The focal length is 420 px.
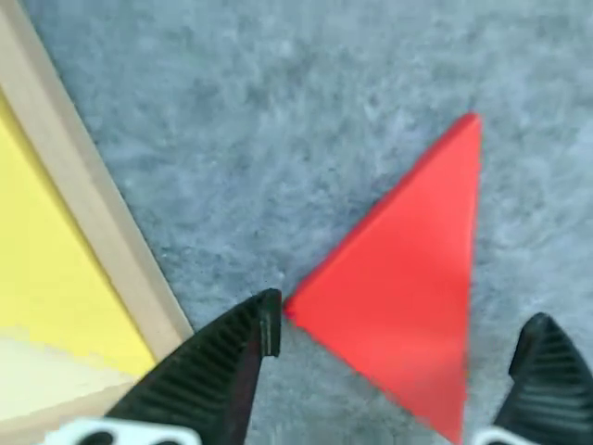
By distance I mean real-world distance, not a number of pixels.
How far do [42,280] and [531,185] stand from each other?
13.1cm

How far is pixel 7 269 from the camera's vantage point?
0.112m

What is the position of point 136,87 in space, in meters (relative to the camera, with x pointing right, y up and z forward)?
(-0.042, 0.034, 0.104)

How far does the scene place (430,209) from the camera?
104 mm

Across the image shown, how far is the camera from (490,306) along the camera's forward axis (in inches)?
4.67

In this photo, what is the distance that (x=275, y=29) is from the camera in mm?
97

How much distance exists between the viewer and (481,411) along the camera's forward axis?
131 millimetres

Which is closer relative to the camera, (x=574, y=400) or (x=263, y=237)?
(x=574, y=400)

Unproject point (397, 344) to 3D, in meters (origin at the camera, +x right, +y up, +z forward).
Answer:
(0.025, -0.034, 0.116)

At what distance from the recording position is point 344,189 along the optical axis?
0.109 metres

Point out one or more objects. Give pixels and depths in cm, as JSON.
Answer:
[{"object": "red triangle", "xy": [408, 298], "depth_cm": 11.1}]

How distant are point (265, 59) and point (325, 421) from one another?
0.364ft

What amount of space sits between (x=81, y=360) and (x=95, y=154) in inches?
2.61

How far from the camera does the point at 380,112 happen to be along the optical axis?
0.102 meters

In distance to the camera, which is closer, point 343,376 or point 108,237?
point 108,237

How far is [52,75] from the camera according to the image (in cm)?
10.2

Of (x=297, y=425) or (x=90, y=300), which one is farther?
(x=297, y=425)

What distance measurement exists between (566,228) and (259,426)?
0.110m
